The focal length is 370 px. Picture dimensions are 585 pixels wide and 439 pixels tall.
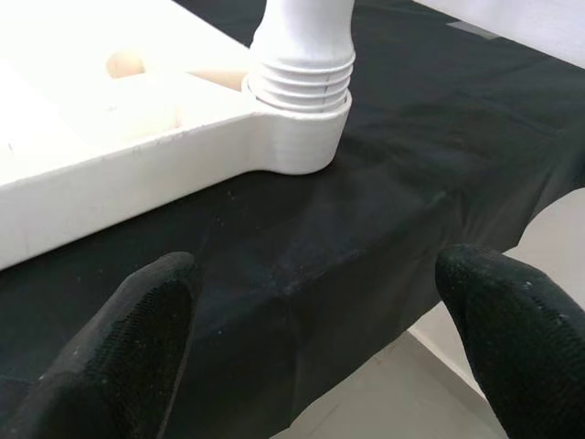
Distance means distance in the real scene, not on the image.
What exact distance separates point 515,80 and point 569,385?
0.420 m

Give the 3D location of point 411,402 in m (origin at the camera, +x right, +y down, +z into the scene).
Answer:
(0.269, 0.417, 0.842)

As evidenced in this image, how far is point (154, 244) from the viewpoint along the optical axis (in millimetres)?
169

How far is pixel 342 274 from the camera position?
0.184 meters

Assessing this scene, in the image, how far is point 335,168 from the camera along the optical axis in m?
0.229

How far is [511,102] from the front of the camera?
342 mm

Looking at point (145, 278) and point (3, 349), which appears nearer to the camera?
point (145, 278)

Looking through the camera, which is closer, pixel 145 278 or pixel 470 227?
pixel 145 278

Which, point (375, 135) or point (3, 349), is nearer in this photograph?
point (3, 349)

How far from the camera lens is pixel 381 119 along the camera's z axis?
0.283 metres

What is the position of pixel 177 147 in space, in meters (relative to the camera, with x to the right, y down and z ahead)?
(-0.052, -0.032, 0.164)

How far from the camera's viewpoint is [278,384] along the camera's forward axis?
0.183 metres

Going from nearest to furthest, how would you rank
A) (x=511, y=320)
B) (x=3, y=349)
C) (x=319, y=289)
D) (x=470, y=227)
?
(x=511, y=320) < (x=3, y=349) < (x=319, y=289) < (x=470, y=227)

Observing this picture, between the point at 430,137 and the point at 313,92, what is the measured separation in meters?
0.126

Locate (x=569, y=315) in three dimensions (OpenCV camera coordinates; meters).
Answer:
(0.047, 0.016, 0.063)

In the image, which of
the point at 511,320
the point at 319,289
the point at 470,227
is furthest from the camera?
the point at 470,227

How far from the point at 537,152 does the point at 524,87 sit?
0.136 m

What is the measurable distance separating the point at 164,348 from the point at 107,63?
0.196 m

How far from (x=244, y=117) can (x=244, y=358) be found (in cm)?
11.0

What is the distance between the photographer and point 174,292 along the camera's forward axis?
80 millimetres

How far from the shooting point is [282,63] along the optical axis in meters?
0.175

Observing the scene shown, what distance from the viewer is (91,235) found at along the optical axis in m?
0.168

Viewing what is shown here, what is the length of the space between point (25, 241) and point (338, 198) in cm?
14.8
